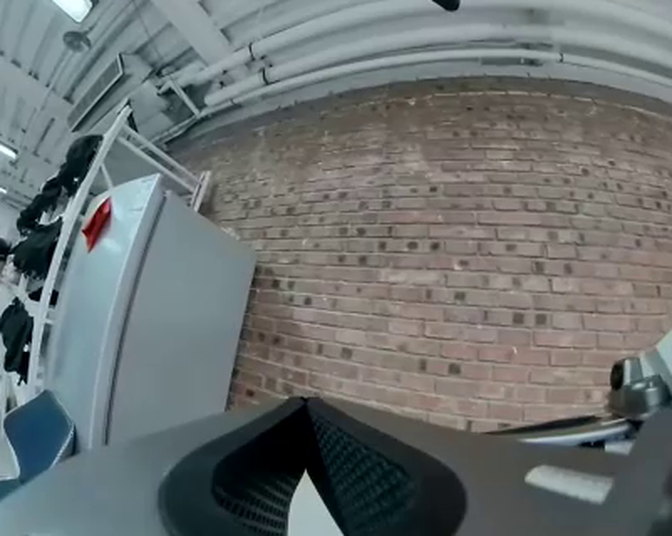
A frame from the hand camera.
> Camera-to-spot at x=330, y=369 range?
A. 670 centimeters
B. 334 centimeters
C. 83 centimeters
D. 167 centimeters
C
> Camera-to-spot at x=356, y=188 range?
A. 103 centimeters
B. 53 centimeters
A
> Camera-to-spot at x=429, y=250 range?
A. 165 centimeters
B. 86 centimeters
B
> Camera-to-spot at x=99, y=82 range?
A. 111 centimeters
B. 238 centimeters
A
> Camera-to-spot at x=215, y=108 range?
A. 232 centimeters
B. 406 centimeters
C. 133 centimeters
C
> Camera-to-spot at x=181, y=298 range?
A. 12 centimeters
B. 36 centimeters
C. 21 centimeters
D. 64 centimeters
D
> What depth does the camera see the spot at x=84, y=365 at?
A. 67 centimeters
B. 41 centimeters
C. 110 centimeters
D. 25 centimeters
B
